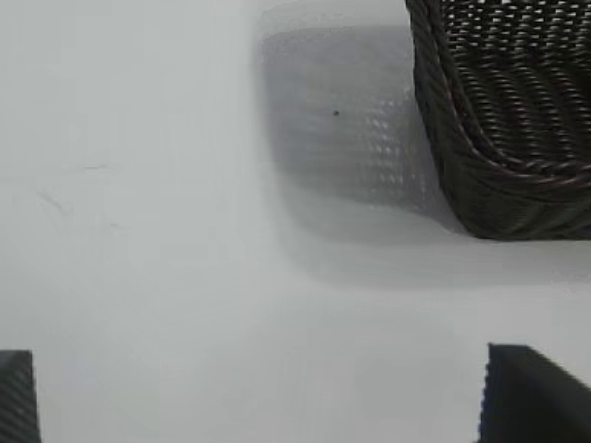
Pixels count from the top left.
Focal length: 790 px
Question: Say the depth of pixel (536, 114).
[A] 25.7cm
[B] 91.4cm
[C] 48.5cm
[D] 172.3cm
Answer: [C]

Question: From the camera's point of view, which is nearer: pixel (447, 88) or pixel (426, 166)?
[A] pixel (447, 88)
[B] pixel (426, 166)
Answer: [A]

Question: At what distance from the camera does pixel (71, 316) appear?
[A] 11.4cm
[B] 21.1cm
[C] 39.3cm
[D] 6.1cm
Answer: [C]

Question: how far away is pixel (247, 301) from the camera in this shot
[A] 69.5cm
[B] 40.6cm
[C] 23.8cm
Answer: [B]

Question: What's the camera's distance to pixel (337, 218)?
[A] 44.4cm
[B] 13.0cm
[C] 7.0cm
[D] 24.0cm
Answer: [A]

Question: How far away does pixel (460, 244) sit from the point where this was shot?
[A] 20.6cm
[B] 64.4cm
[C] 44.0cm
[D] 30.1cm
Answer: [C]

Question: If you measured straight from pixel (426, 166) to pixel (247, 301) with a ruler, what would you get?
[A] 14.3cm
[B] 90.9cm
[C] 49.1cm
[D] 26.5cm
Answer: [A]

